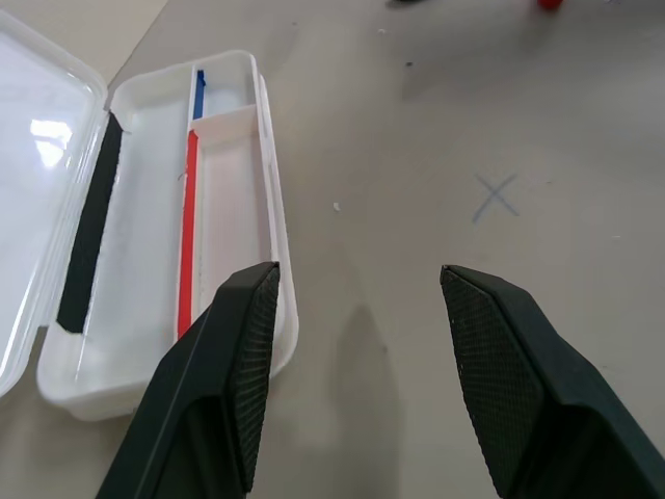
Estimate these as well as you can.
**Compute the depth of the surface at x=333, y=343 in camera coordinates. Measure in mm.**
148

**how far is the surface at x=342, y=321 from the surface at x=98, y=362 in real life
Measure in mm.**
99

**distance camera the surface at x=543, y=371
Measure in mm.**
60

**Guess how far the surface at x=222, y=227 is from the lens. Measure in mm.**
192

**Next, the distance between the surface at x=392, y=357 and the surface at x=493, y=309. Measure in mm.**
71

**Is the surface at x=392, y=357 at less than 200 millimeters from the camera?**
yep

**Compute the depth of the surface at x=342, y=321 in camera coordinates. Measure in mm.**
152

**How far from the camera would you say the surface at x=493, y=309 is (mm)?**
73

